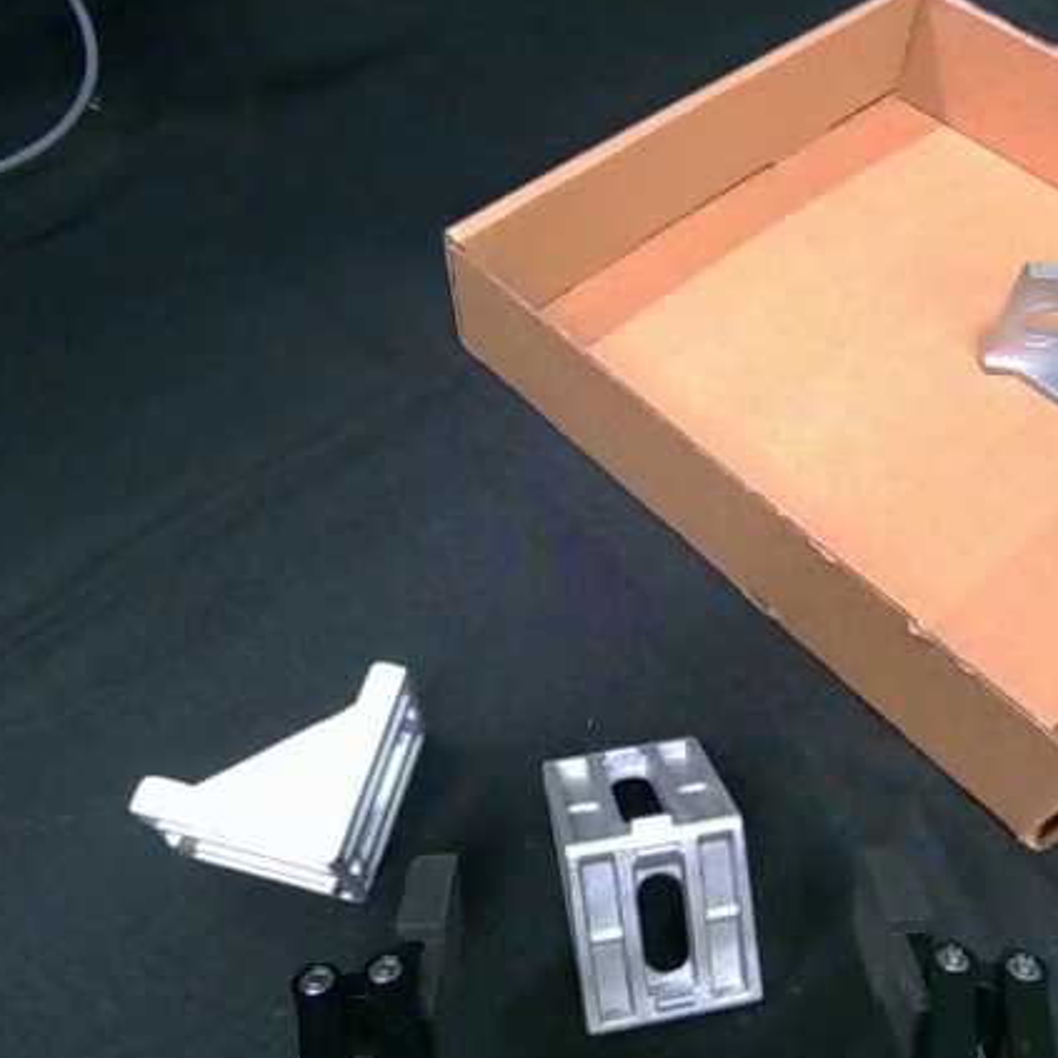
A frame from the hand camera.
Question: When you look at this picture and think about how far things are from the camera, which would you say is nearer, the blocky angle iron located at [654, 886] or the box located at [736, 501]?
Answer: The blocky angle iron

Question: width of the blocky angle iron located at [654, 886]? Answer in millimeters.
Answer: 34 mm

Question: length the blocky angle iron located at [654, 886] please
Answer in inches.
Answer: 2.1 in

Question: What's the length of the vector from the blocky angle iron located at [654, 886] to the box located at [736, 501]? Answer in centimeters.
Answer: 8.4 cm

